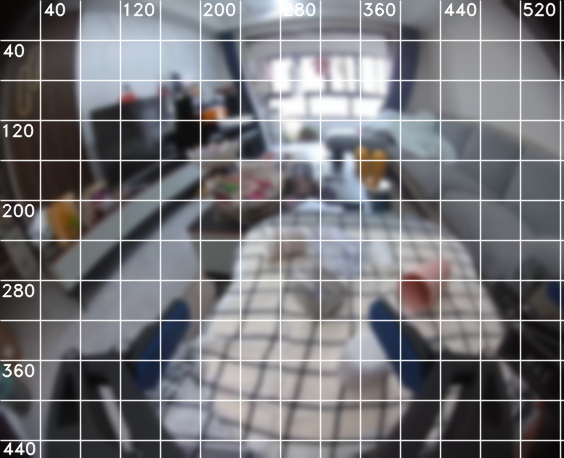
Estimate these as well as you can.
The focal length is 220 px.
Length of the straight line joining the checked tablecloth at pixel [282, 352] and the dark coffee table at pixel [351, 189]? 0.860 m.
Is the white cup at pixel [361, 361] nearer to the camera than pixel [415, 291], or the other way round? The white cup at pixel [361, 361].
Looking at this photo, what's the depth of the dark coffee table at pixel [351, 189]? 0.967 m.
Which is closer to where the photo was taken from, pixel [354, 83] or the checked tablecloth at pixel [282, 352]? The checked tablecloth at pixel [282, 352].
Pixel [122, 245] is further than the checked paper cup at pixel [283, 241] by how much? 0.853 m.
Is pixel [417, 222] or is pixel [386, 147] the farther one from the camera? Pixel [386, 147].
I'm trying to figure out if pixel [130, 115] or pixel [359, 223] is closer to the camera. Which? Pixel [359, 223].
